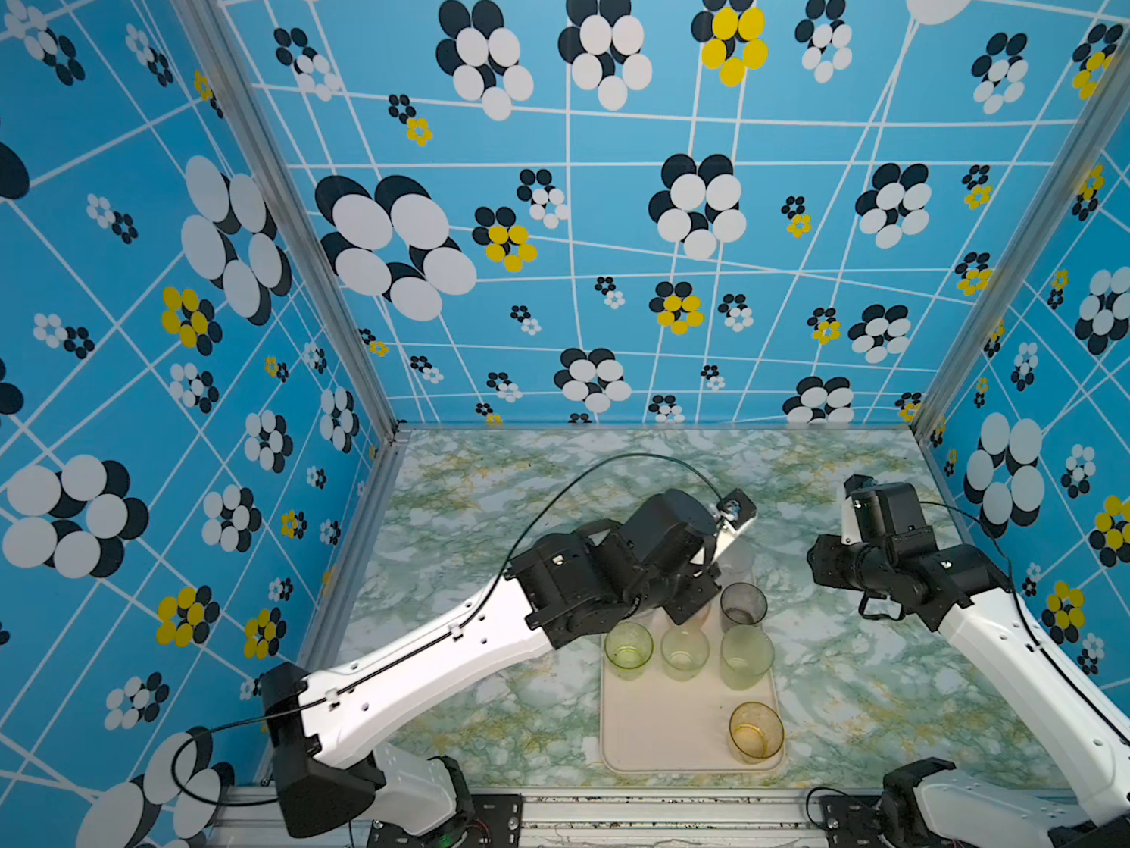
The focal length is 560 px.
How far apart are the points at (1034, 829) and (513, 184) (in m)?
1.011
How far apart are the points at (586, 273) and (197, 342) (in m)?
0.595
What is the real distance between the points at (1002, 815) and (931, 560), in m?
0.246
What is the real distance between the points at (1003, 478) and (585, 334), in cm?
81.4
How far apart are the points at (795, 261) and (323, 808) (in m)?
0.991
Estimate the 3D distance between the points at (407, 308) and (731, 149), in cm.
62.9
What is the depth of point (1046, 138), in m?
0.813
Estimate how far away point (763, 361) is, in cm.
114.6
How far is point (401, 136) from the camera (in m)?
0.828
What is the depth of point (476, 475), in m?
1.145
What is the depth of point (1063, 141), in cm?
82.0
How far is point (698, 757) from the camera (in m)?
0.804
